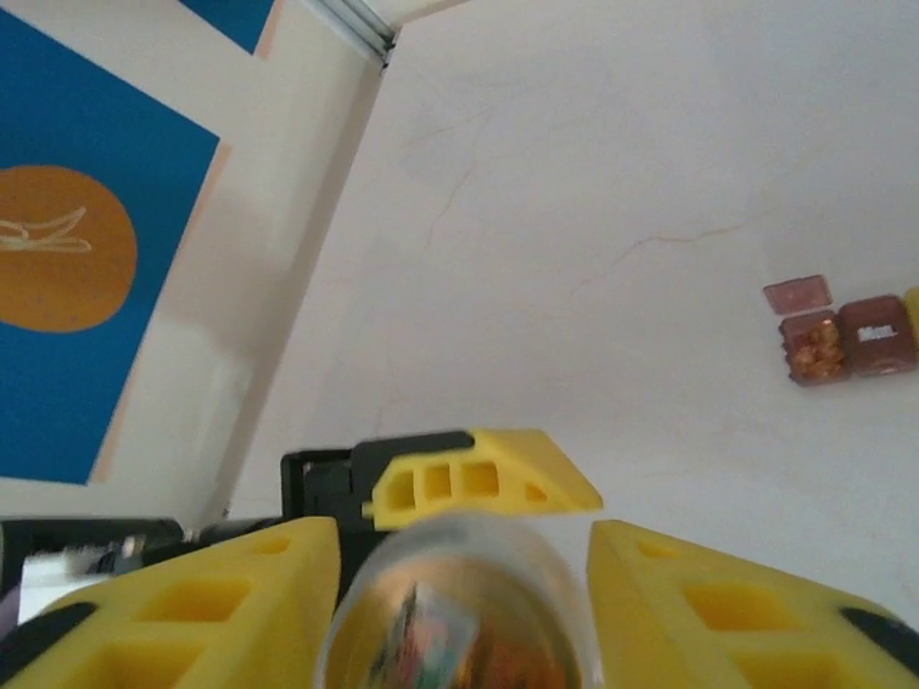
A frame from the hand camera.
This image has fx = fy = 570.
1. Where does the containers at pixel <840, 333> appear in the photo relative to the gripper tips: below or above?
above
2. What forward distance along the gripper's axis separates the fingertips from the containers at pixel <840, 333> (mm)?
201
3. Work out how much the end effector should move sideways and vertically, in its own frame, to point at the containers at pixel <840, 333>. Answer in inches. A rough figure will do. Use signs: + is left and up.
-8, -2
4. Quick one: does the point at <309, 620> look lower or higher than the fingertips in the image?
lower
